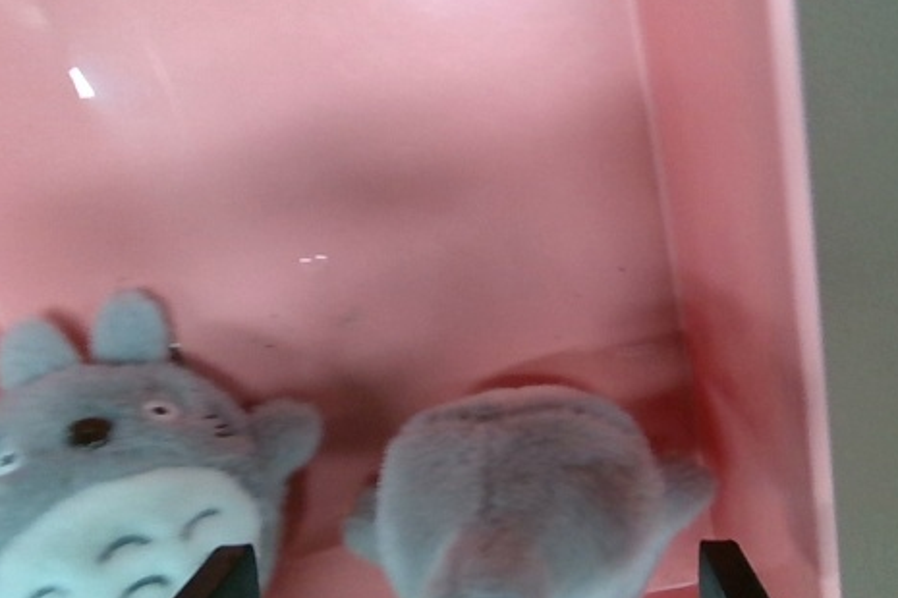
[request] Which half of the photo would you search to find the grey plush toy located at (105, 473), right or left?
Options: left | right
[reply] left
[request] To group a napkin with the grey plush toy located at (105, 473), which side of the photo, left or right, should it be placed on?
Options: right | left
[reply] left
